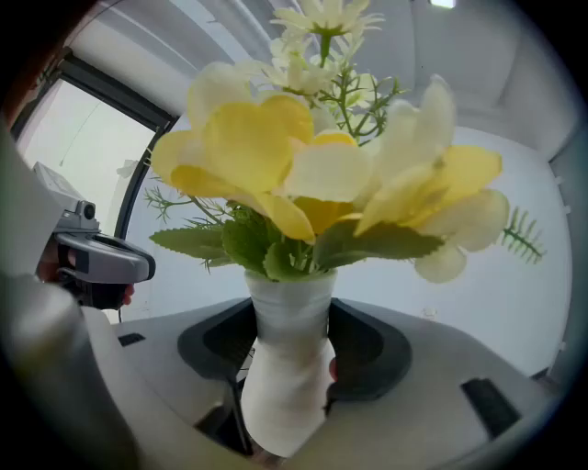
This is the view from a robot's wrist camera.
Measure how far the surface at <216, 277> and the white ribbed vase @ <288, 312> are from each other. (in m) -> 0.702 m.
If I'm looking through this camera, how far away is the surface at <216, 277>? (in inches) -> 24.6 in.
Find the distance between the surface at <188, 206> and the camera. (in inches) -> 23.8 in.
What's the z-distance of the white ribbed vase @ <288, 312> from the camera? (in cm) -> 7.0 cm.
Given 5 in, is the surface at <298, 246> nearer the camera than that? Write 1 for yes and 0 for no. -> 1
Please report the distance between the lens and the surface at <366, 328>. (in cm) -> 5.4 cm.
